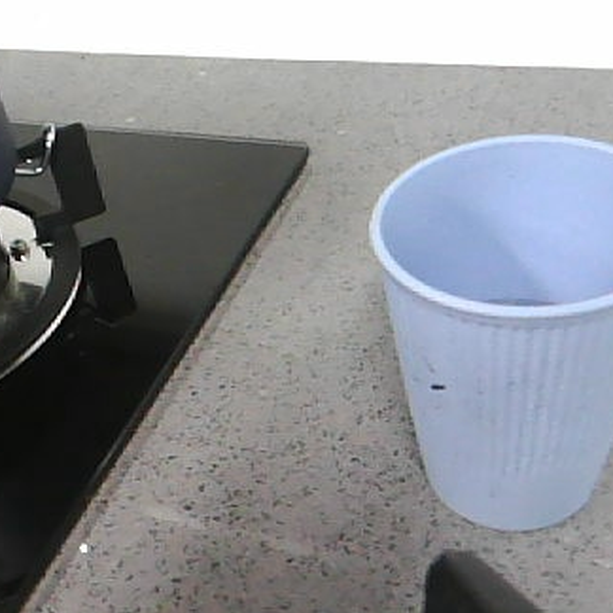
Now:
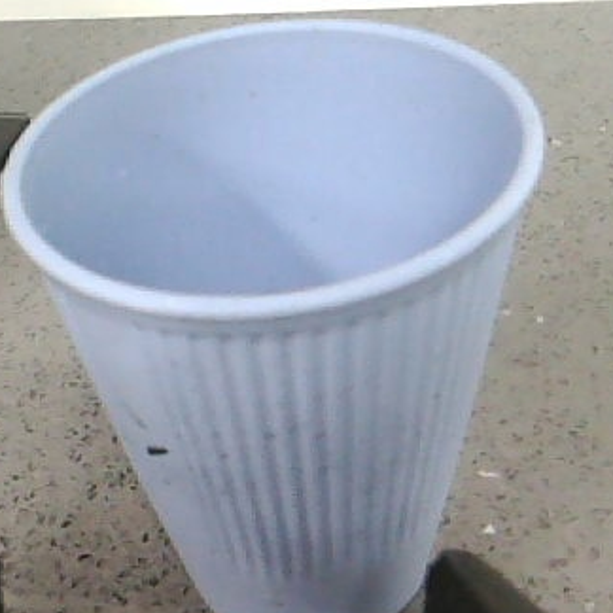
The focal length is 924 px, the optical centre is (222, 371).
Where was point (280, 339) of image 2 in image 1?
[528, 331]
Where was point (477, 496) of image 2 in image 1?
out of view
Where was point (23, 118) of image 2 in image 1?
[305, 146]
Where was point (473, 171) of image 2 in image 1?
out of view
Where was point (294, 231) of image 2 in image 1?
[526, 262]
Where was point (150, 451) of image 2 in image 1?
[433, 387]
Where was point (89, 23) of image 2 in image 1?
[352, 65]
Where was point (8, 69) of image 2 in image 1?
[288, 101]
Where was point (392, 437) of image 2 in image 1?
[582, 393]
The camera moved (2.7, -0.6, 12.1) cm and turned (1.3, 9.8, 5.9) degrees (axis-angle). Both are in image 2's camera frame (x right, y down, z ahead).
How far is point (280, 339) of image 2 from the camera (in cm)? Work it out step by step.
Match in image 1: (528, 331)
Lens distortion: small
With the camera's turn undone = (528, 331) rotated by (-1.3, -9.8, -5.9) degrees = (356, 331)
Parallax in x = 356 - 280 = 76 px
Pixels from centre = 356 - 222 = 134 px
Depth = (focal length · move right - pixels from centre · move ahead) / parallax = (924 · 2.7 - 134 · 12.1) / 76 = (2494.8 - 1621.4) / 76 = 873.4 / 76 = 11.5 cm
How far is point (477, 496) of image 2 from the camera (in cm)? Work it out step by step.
Match in image 1: out of view, so can't triangulate
Depth ≈ 22.2 cm
